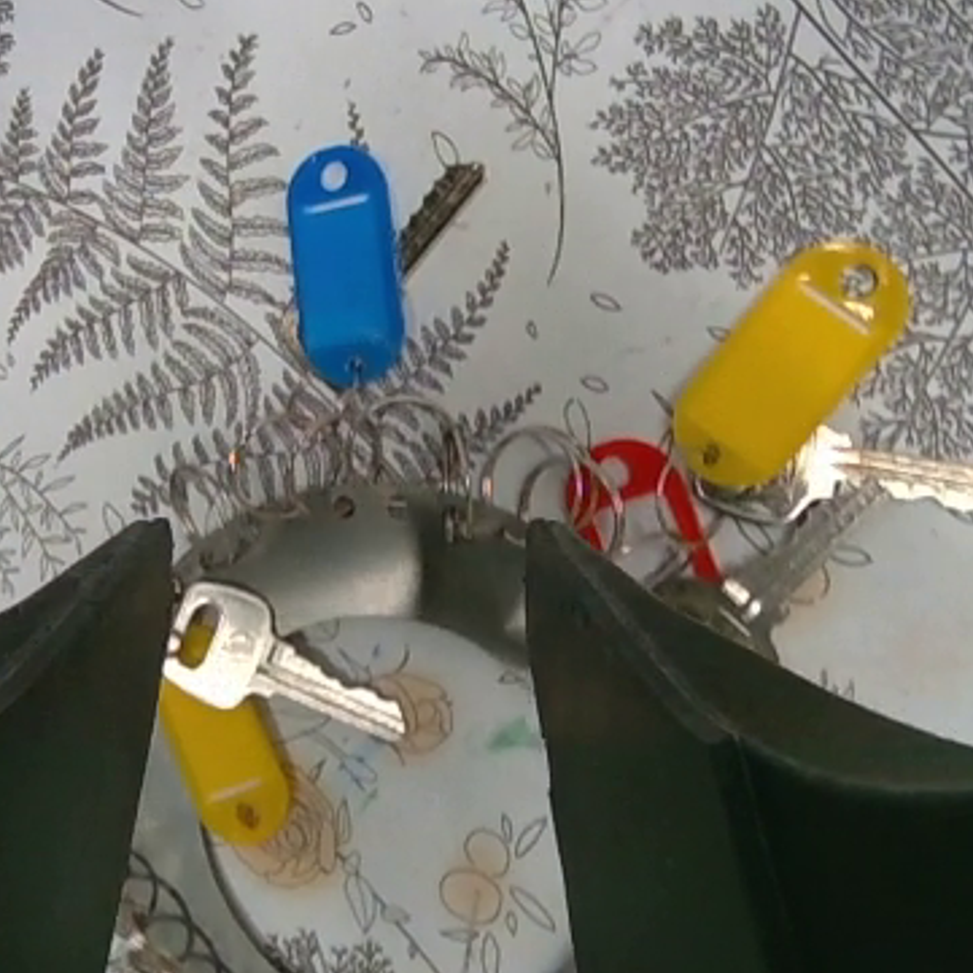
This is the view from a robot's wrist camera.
<question>If the arm picks up the yellow key at (834, 305) and sets it down on the blue key at (338, 195), is its sideways motion in the image leftward?
A: no
B: yes</question>
<answer>B</answer>
<question>If this camera image were flipped horizontally twice, which side of the red key at (650, 467) would the blue key at (338, 195) be on: right or left?
A: right
B: left</question>
<answer>B</answer>
<question>Would the red key at (650, 467) get closer to the centre if the camera's view shifted right?
A: yes
B: no</question>
<answer>A</answer>
